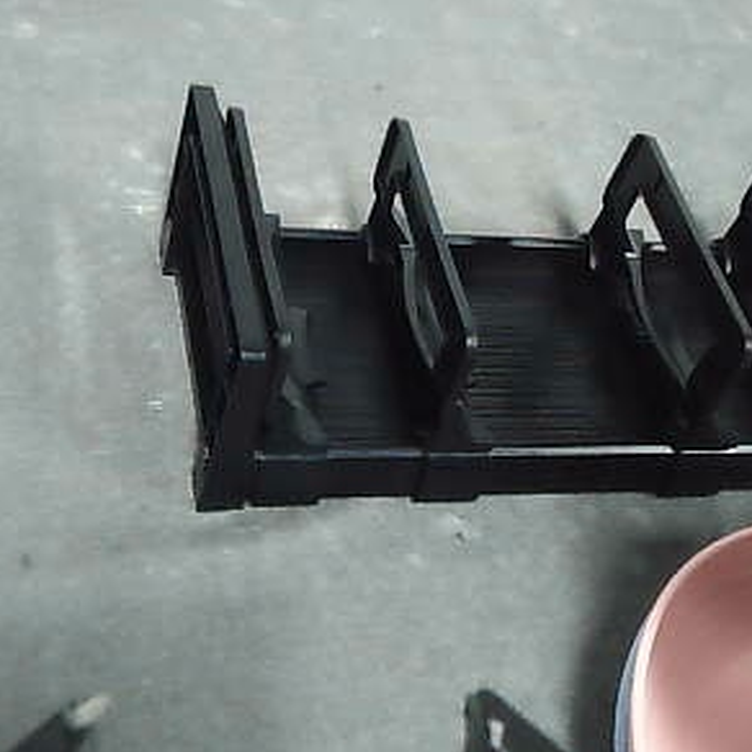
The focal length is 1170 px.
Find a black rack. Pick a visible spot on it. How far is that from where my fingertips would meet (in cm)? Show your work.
Where the fingertips would meet: at (293, 732), depth ≈ 12.3 cm
Black rack: at (601, 364), depth ≈ 44.8 cm
Forward = object depth - fingertip depth = 44.8 - 12.3 = 32.5 cm
Right of the fingertips ≈ 12.0 cm
Down from the fingertips ≈ -6.3 cm
Distance = sqrt(forward^2 + right^2 + down^2) = sqrt(32.5^2 + 12.0^2 + (-6.3)^2) = 35.2 cm
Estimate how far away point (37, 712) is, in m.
0.328
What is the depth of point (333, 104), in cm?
52.1
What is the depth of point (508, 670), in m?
0.369
